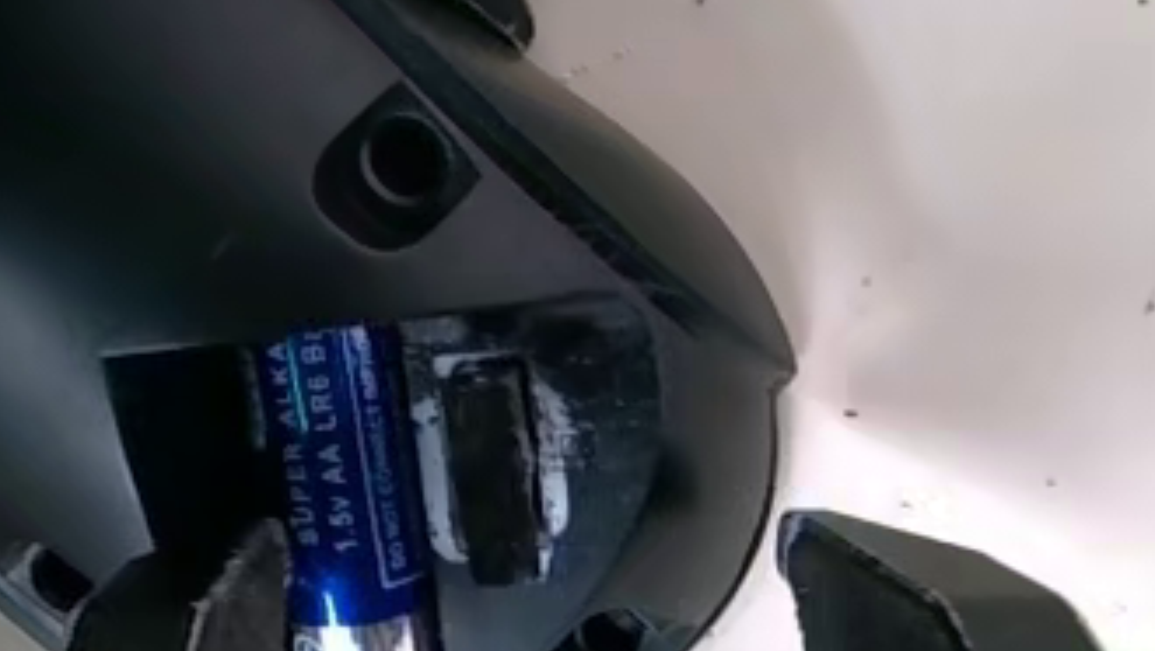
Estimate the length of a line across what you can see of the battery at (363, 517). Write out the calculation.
Actual size ≈ 1.0 cm
Edges: (291, 528), (420, 510)
Size in the image = √((420 - 291)² + (528 - 510)²) = 130 px
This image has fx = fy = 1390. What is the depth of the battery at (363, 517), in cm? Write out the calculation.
Depth = focal length × actual size / size in the image = 1390 × 1.0 / 130 = 10.7 cm
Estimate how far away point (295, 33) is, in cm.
9.0
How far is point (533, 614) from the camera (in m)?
0.107
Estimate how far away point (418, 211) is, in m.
0.092
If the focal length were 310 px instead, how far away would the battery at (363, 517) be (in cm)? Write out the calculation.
Depth = focal length × actual size / size in the image = 310 × 1.0 / 130 = 2.4 cm
